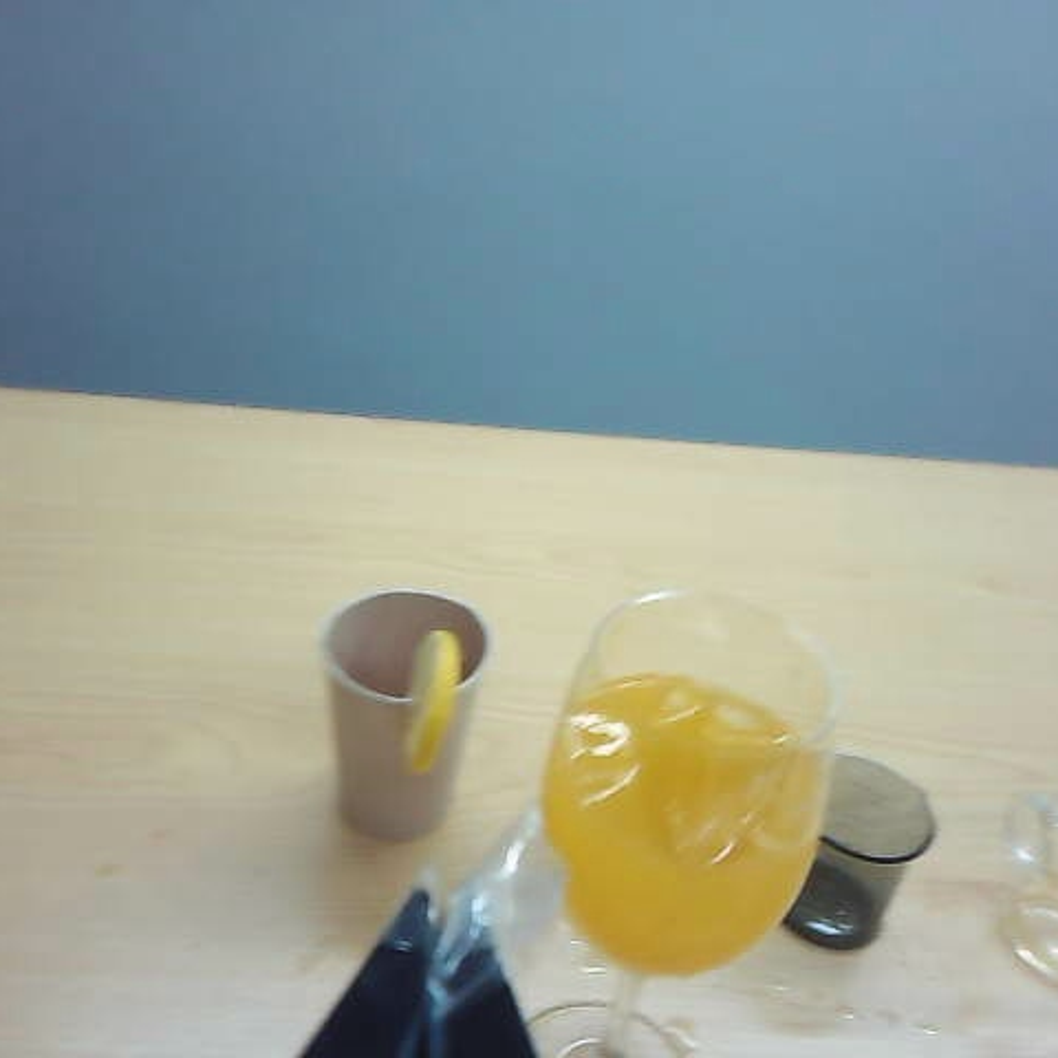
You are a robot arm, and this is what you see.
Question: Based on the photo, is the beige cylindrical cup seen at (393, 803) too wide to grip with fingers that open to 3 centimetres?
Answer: Yes.

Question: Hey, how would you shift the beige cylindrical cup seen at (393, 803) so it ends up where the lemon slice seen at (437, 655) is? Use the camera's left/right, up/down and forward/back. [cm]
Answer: right: 2, up: 7, back: 6

